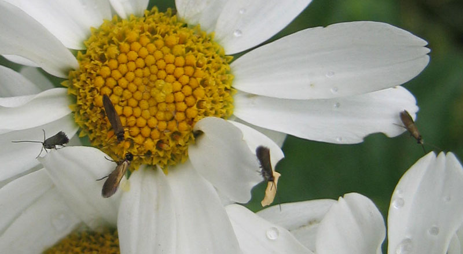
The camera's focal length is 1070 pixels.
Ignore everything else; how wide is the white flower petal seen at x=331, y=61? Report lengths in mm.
6 millimeters
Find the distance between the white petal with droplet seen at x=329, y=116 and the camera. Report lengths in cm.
10.1 centimeters
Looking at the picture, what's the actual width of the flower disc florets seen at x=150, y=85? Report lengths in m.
0.015 meters
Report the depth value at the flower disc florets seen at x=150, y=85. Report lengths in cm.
9.9 centimeters
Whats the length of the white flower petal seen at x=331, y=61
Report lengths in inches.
0.7 inches
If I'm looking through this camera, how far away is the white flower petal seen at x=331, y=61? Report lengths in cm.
9.8 centimeters
